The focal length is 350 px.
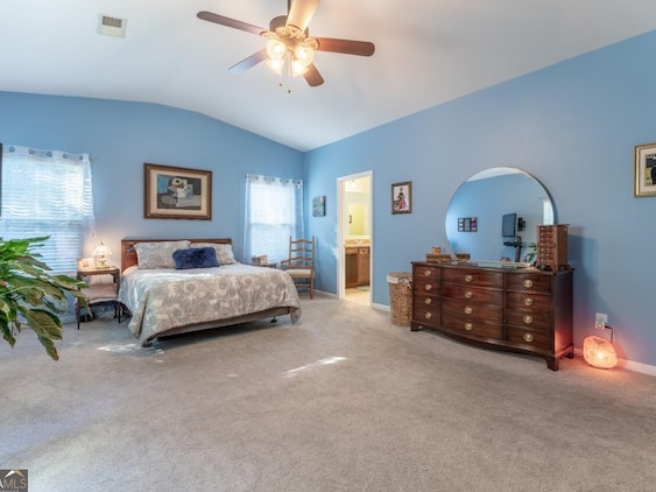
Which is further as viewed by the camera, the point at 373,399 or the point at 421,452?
the point at 373,399

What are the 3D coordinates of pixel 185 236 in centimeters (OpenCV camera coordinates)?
(-224, -15, 547)

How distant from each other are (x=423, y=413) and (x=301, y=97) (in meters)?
3.90

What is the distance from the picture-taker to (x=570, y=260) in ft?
10.5

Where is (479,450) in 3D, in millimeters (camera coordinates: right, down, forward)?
(779, 1053, 1794)

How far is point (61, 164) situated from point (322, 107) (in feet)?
11.4

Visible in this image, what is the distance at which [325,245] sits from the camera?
6164 mm

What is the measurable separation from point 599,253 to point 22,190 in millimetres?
6274

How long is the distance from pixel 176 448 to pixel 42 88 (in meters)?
4.69

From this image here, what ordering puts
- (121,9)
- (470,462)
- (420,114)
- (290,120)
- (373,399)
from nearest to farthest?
(470,462), (373,399), (121,9), (420,114), (290,120)

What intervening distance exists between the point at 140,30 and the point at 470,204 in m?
3.77

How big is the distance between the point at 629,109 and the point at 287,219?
4.86m

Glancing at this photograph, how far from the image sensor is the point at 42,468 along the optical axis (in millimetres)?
1645

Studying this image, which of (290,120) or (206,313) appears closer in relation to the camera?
(206,313)

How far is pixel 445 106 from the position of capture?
4185 mm

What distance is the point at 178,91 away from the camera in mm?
4659

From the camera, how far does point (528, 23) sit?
2793mm

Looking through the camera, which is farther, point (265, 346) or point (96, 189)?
point (96, 189)

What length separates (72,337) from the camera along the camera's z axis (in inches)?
147

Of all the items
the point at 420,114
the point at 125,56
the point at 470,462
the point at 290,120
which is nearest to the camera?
the point at 470,462

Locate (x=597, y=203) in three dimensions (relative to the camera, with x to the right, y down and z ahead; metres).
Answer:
(2.35, -0.37, 3.04)

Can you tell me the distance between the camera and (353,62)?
11.9 feet

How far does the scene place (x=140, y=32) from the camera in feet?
10.6
